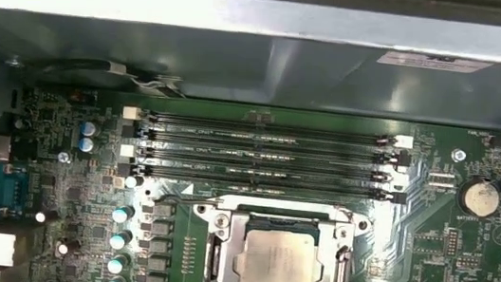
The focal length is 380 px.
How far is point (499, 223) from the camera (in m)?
0.22
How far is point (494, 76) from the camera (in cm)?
11.9
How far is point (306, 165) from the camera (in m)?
0.22
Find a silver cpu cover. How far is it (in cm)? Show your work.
Pixel: (269, 245)
Opposite edges: (206, 257), (349, 272)
Span in pixels = sqrt((349 - 206)^2 + (272 - 257)^2) = 144 px
Real span ≈ 8.2 cm
Distance = focal length * real span / span in pixels = 380 * 8.2 / 144 = 21.6 cm
